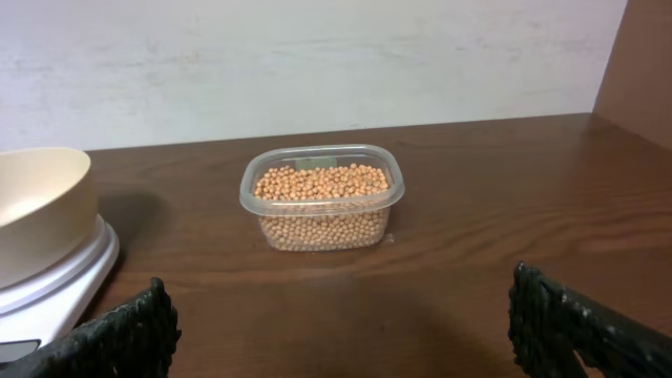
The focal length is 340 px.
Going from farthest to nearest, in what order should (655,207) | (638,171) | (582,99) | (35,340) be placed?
(582,99) > (638,171) > (655,207) > (35,340)

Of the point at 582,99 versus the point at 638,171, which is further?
the point at 582,99

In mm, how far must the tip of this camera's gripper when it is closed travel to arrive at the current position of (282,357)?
189

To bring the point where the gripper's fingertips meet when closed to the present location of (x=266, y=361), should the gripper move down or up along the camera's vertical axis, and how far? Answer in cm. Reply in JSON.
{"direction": "down", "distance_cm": 9.5}

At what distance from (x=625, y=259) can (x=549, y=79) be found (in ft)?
1.295

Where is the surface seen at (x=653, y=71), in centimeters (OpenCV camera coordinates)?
(49.3, -17.7, 52.0)

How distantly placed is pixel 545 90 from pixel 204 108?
0.602 m

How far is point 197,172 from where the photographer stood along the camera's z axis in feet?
1.662

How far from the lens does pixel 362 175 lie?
37.1 centimetres

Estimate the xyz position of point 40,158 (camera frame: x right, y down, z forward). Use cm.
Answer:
(-30.4, -3.0, 35.0)

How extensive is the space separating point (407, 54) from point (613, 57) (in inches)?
14.29

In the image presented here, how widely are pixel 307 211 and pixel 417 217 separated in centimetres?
15.1

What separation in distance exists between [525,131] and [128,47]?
2.143 ft

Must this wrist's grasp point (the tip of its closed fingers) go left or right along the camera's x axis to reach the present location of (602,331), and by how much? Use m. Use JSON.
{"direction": "right", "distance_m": 0.049}

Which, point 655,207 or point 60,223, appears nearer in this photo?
point 60,223

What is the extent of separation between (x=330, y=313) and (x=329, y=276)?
0.041 meters

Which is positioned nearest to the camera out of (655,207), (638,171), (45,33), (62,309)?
(62,309)

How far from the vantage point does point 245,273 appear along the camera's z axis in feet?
1.085

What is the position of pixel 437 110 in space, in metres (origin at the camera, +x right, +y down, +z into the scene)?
(0.187, -0.137, 0.611)

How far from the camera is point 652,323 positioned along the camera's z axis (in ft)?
0.860

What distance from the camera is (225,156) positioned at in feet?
1.794

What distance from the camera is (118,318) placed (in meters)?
0.079

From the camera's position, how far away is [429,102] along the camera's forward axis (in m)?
0.601

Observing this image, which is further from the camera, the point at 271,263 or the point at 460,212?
the point at 460,212

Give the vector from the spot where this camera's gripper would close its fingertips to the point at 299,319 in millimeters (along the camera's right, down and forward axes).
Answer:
(-27, 75, 188)

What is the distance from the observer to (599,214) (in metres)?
0.380

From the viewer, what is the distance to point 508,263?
32.4 centimetres
